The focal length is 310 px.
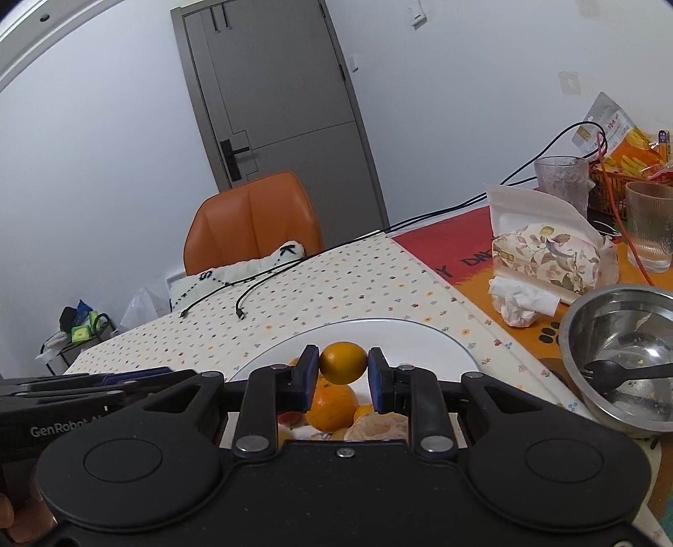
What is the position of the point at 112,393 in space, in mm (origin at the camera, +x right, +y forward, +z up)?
(-96, 96, -47)

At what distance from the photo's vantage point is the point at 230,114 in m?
1.475

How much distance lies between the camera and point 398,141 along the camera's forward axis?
1.390 meters

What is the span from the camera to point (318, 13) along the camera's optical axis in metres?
1.381

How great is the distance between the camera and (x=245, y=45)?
134.6cm

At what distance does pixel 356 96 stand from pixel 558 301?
5.719 feet

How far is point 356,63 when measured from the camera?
4.630 ft

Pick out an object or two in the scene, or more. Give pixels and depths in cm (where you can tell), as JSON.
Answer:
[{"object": "reddish fruit", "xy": [290, 418]}, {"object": "small yellow-orange fruit", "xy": [342, 363], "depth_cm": 12.7}, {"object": "steel bowl", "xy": [588, 320], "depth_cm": 18.8}, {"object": "white plate", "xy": [420, 337], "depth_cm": 24.8}, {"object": "tissue pack", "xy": [542, 257], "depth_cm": 28.0}]

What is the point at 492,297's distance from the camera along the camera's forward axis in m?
0.303

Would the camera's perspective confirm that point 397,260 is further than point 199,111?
No

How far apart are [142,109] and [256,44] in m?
0.738

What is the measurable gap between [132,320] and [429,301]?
1.676 m

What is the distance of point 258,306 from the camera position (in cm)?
47.0

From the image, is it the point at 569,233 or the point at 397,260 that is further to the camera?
the point at 397,260

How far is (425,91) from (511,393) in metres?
1.215

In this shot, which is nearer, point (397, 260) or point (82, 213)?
point (397, 260)

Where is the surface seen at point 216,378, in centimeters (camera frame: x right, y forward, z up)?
(-3.9, 8.5, -3.0)

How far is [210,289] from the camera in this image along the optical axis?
86.1 cm
